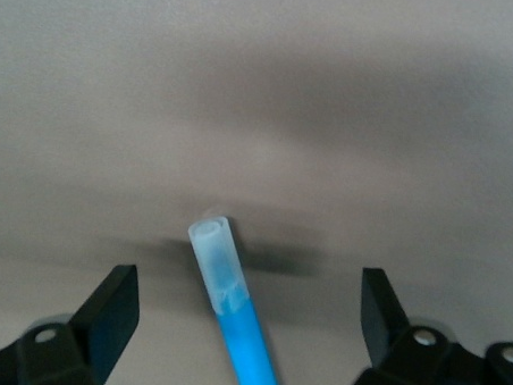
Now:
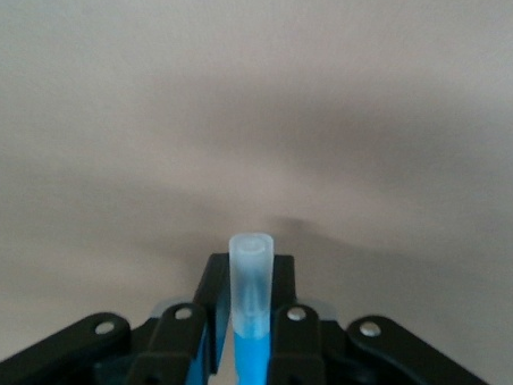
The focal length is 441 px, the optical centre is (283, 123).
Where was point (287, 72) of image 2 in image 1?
[228, 6]
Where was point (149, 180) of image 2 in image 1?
[78, 143]
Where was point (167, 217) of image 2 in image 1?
[103, 185]
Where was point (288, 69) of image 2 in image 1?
[229, 3]
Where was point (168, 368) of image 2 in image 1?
on the gripper
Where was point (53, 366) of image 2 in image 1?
on the gripper
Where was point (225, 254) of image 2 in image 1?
on the gripper
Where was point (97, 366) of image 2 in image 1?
on the gripper
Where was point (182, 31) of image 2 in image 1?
out of view
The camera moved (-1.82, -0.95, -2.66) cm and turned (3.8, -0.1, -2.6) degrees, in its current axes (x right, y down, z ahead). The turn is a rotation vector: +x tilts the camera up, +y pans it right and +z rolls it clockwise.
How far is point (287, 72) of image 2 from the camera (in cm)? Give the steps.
Match in image 1: (228, 6)
Lens distortion: small
Corrected for the turn = (228, 6) rotated by (-3.8, 0.1, 2.6) degrees = (234, 35)
Disparity in x = 234 - 287 = -53 px
Pixels from centre = 234 - 283 = -49 px
Depth = (focal length * move right - pixels from centre * move ahead) / disparity = (441 * (-1.82) - (-49) * (-2.66)) / (-53) = (-802.62 - 130.34) / (-53) = -932.96 / (-53) = 17.6 cm
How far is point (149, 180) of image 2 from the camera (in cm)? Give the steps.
Match in image 1: (78, 143)
Lens distortion: small
Corrected for the turn = (78, 143) rotated by (-3.8, 0.1, 2.6) degrees = (77, 163)
Disparity in x = 77 - 149 = -72 px
Pixels from centre = 77 - 283 = -206 px
Depth = (focal length * move right - pixels from centre * move ahead) / disparity = (441 * (-1.82) - (-206) * (-2.66)) / (-72) = (-802.62 - 547.96) / (-72) = -1350.58 / (-72) = 18.8 cm
